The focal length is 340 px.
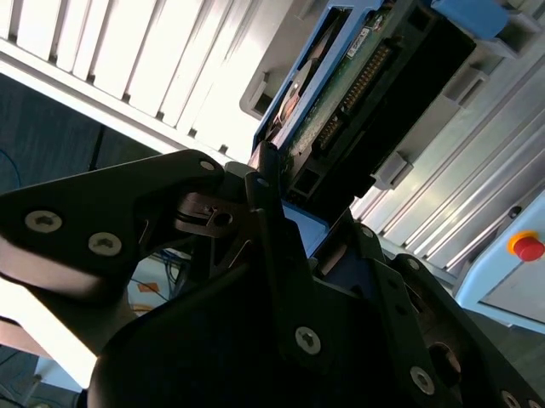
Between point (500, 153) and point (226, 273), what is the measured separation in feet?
1.39

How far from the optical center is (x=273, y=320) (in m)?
0.07

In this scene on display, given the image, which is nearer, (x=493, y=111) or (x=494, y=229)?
(x=493, y=111)

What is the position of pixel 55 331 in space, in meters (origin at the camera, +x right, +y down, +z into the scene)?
(-0.042, 0.025, 0.065)

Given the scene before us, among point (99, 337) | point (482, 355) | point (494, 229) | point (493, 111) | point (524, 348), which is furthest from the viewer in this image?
point (524, 348)

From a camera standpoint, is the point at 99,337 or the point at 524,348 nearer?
the point at 99,337

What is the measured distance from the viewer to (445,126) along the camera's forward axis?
37.5cm

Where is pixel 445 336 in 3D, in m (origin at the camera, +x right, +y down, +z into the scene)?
(0.052, 0.040, 0.101)

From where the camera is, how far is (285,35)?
1.077ft

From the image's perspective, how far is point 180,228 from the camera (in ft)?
0.36

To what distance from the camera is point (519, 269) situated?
43.4cm

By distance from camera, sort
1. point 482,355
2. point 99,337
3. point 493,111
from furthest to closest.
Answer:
point 493,111 → point 482,355 → point 99,337

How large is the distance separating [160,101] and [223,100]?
7.0cm

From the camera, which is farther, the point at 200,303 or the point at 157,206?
the point at 157,206

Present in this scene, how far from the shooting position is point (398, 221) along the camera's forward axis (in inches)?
17.45

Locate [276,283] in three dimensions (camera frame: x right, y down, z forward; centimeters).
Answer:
(0.1, 1.8, 7.6)

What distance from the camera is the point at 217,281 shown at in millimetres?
77

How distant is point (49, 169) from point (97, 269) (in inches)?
60.99

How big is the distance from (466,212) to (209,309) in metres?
0.45

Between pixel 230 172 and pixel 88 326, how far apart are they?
0.07 meters

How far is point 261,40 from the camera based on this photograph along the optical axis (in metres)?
0.34

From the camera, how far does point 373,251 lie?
0.12 metres

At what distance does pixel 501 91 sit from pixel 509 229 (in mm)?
162
